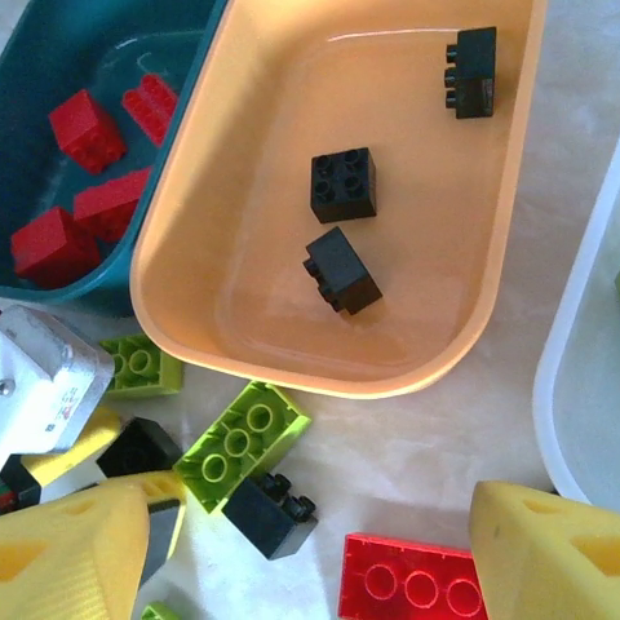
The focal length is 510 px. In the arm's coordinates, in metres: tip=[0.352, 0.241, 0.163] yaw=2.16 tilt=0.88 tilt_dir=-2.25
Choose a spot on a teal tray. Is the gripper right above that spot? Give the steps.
Teal tray: pixel (5, 175)
Spot straight below the gripper: (422, 512)
Offset right in the picture ≈ -0.252 m
Offset up in the picture ≈ 0.213 m
Picture right, in the arm's axes = (cos(yaw), sin(yaw)) = (cos(2.16), sin(2.16)) = (-0.556, 0.831)
Picture up, in the arm's axes = (-sin(yaw), cos(yaw)) = (-0.831, -0.556)
Move = offset right × picture right + offset up × picture up = -0.252 × (-0.556, 0.831) + 0.213 × (-0.831, -0.556) = (-0.037, -0.328) m
Target = tip + move = (0.352, 0.241) + (-0.037, -0.328) = (0.315, -0.087) m
Distance to move = √((-0.037)² + (-0.328)²) = 0.330 m
Lined up (within 0.02 m)? 0.330 ≥ 0.02, so no
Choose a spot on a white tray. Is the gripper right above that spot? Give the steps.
White tray: pixel (611, 451)
Spot straight below the gripper: (422, 512)
Offset right in the picture ≈ 0.080 m
Offset up in the picture ≈ 0.022 m
Picture right, in the arm's axes = (cos(yaw), sin(yaw)) = (cos(2.16), sin(2.16)) = (-0.556, 0.831)
Picture up, in the arm's axes = (-sin(yaw), cos(yaw)) = (-0.831, -0.556)
Move = offset right × picture right + offset up × picture up = 0.080 × (-0.556, 0.831) + 0.022 × (-0.831, -0.556) = (-0.063, 0.054) m
Target = tip + move = (0.352, 0.241) + (-0.063, 0.054) = (0.289, 0.295) m
Distance to move = √((-0.063)² + 0.054²) = 0.083 m
Lined up (within 0.02 m)? 0.083 ≥ 0.02, so no
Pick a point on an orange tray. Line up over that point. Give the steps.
Orange tray: pixel (304, 78)
Spot straight below the gripper: (422, 512)
Offset right in the picture ≈ -0.049 m
Offset up in the picture ≈ 0.258 m
Picture right, in the arm's axes = (cos(yaw), sin(yaw)) = (cos(2.16), sin(2.16)) = (-0.556, 0.831)
Picture up, in the arm's axes = (-sin(yaw), cos(yaw)) = (-0.831, -0.556)
Move = offset right × picture right + offset up × picture up = -0.049 × (-0.556, 0.831) + 0.258 × (-0.831, -0.556) = (-0.187, -0.184) m
Target = tip + move = (0.352, 0.241) + (-0.187, -0.184) = (0.165, 0.057) m
Distance to move = √((-0.187)² + (-0.184)²) = 0.262 m
Lined up to begin with (within 0.02 m)? 0.262 ≥ 0.02, so no
